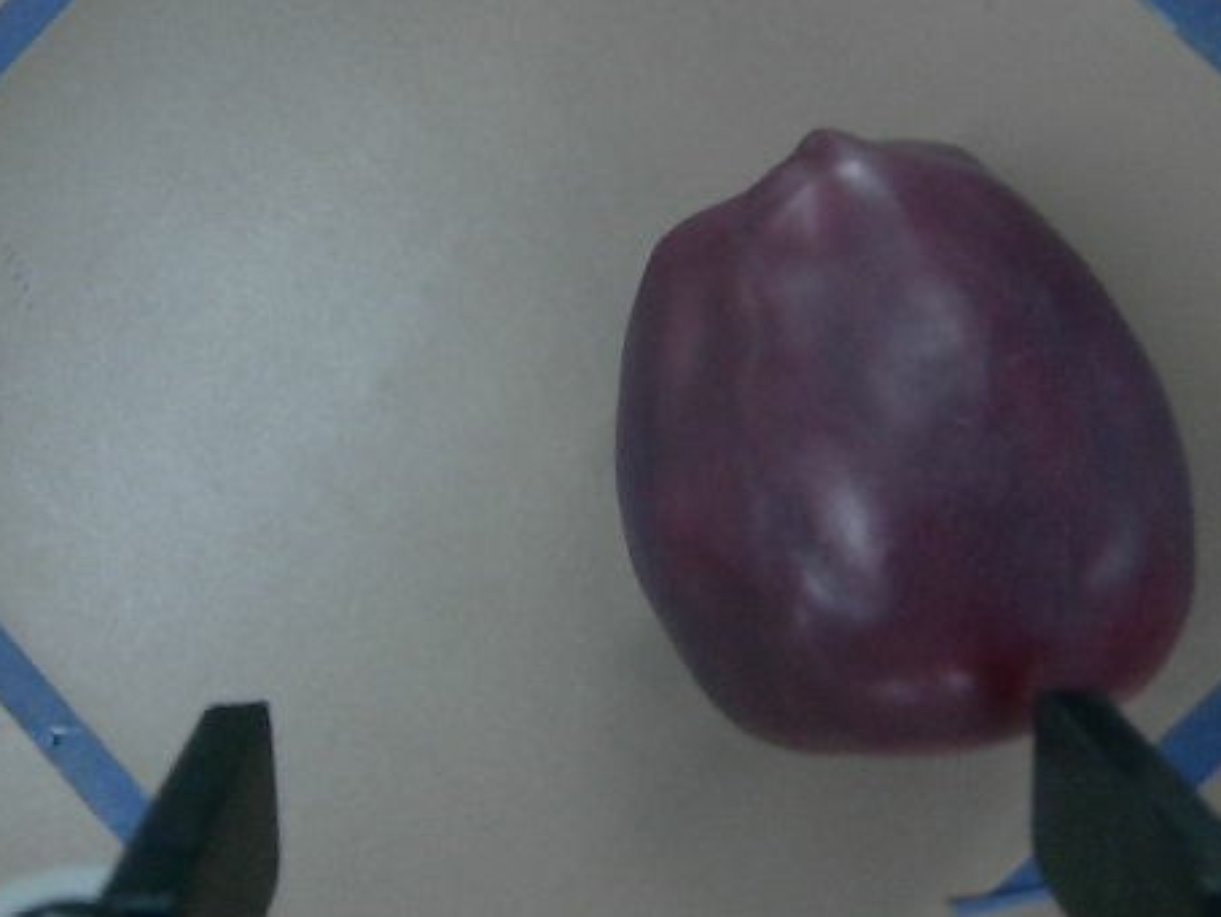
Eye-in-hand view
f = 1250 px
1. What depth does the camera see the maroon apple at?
17 cm, roughly.
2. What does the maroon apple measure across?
My estimate is 8 cm.
